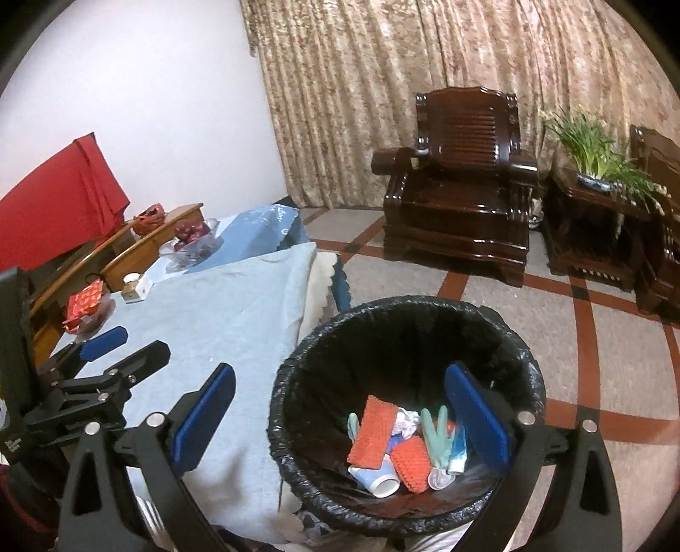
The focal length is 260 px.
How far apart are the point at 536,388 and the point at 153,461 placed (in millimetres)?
346

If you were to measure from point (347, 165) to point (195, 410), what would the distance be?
94.85 inches

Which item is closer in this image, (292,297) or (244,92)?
(292,297)

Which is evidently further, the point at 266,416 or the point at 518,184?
the point at 518,184

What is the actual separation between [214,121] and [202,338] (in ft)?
7.22

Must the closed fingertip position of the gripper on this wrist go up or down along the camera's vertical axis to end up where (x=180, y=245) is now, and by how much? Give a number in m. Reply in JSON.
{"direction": "up", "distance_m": 0.195}

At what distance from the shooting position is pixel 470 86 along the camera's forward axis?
1.19 metres

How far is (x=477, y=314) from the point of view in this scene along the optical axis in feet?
1.11

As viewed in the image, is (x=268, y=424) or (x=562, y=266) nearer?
(x=268, y=424)

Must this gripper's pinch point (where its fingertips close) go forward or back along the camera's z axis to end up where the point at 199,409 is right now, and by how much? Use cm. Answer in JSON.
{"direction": "back", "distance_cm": 5.2}

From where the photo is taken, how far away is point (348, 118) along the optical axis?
1.90 m

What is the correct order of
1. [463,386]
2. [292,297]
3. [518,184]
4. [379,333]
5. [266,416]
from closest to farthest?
[463,386] < [266,416] < [379,333] < [292,297] < [518,184]

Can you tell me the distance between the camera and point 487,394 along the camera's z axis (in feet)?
0.28

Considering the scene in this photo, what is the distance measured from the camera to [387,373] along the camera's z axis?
439 mm

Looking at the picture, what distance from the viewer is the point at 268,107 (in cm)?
217.5

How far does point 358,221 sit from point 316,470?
2.03 m

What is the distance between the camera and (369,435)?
0.39 metres

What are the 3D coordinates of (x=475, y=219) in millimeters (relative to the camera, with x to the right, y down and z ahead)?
(633, -327, 1078)

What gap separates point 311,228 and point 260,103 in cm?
149.8

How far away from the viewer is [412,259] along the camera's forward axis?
4.842ft

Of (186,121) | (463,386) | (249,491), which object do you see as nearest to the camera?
(463,386)

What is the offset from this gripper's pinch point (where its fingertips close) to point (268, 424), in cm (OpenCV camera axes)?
(-8.7, 12.5, 14.5)

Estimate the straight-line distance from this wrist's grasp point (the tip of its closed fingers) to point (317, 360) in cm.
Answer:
25.2

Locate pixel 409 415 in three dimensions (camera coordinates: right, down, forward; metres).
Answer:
(0.131, 0.240, 0.443)

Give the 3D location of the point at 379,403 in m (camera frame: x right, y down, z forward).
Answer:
(0.069, 0.204, 0.431)

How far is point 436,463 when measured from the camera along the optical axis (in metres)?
0.34

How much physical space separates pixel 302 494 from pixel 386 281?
120.7 cm
